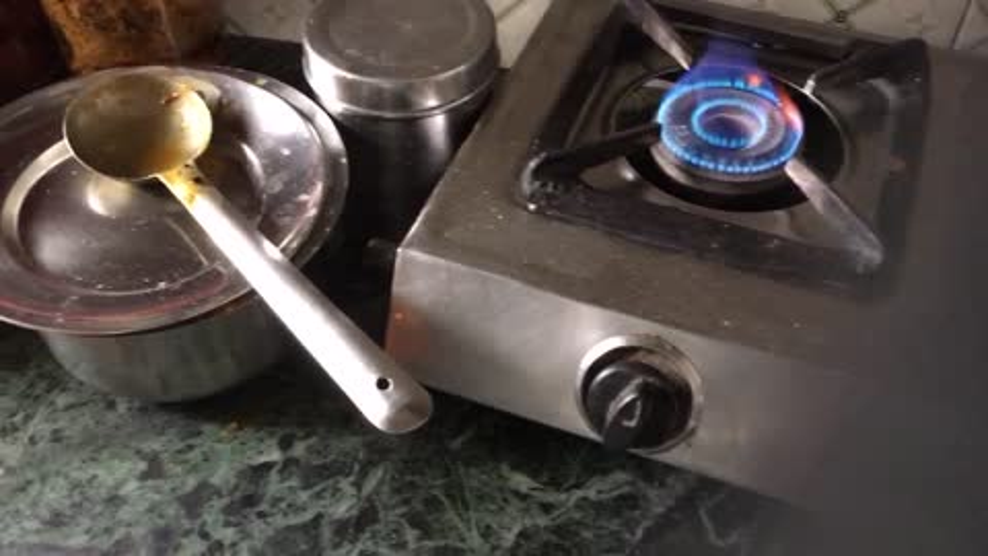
(1) For my lab report, what is the width of the stove control knob @ (639,404)?
A. 3.5 inches
B. 5.2 inches
C. 2.3 inches
D. 7.8 inches
Solution: C
(2) What's the actual width across the long ladle handle @ (305,311)?
A. 1.0 inches
B. 2.0 inches
C. 0.5 inches
Solution: A
(3) Is the burner cap @ (727,126)'s width under 2 inches?
A. No
B. Yes
Solution: A
(4) How far is it from the long ladle handle @ (305,311) over to the brass ladle @ (167,153)?
A. 6.9 inches
B. 14.1 inches
Solution: A
(5) Length of the long ladle handle @ (305,311) (longest side)?
A. 7.5 inches
B. 10.8 inches
Solution: A
